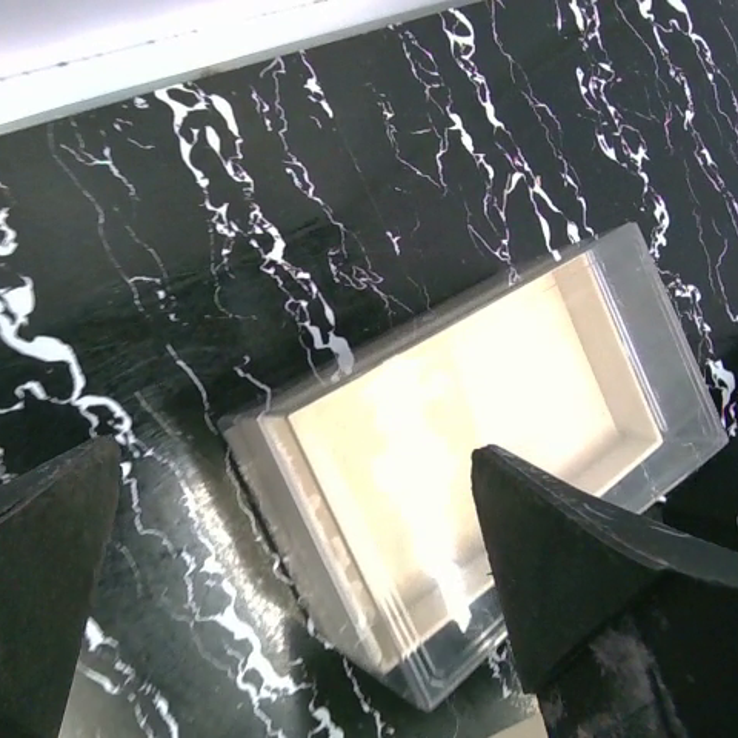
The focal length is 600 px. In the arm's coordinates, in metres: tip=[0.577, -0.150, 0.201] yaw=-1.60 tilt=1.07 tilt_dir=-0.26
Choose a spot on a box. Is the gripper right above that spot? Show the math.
Box: pixel (565, 368)
Spot straight below the gripper: (163, 461)
Gap right in the image ≈ 0.227 m
Gap up in the image ≈ 0.059 m
Image right, in the arm's axes = (cos(yaw), sin(yaw)) = (cos(-1.60), sin(-1.60)) = (-0.029, -1.000)
Image up, in the arm's axes = (-sin(yaw), cos(yaw)) = (1.000, -0.029)
Move = gap right × image right + gap up × image up = 0.227 × (-0.029, -1.000) + 0.059 × (1.000, -0.029) = (0.052, -0.229) m
Target = tip + move = (0.577, -0.150) + (0.052, -0.229) = (0.629, -0.379) m
Distance to move = √(0.052² + (-0.229)²) = 0.235 m
Lined up (within 0.02 m)? 0.235 ≥ 0.02, so no
